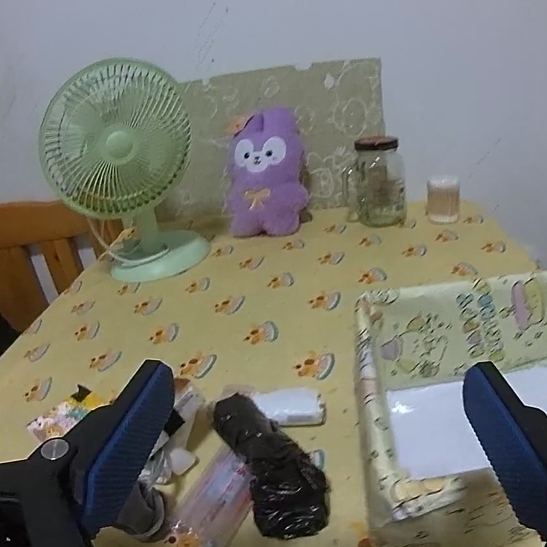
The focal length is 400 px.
[INFO] estimated 3D distance, the purple plush toy at (x=268, y=198) to the green fan at (x=116, y=127) (centimeters): 27.9
[INFO] the purple plush toy at (x=268, y=198) distance from viewpoint (centimeters): 65.0
[INFO] the purple plush toy at (x=268, y=198)_width (centimeters): 12.4
